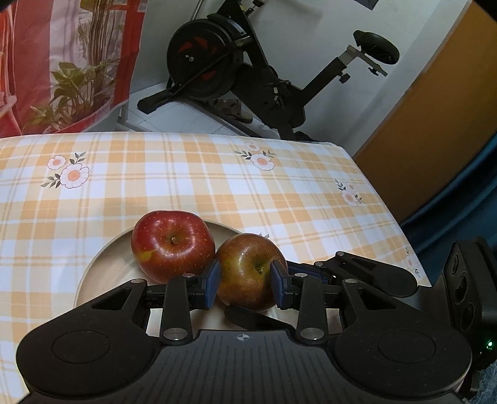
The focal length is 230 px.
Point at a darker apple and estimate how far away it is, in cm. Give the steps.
Pixel: (248, 270)
Endpoints: (241, 306), (256, 234)
Size in the image = √((256 − 241)² + (306 − 234)²) = 74 px
Real size ≈ 5.3 cm
Depth = focal length × real size / size in the image = 230 × 5.3 / 74 = 16.5 cm
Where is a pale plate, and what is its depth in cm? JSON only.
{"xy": [102, 267], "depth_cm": 16.4}
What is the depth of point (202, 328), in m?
0.181
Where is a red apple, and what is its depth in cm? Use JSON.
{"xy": [172, 245], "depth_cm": 16.0}
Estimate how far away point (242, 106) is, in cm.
128.4
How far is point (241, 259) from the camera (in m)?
0.155
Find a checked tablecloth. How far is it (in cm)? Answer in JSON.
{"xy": [280, 193], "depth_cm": 32.6}
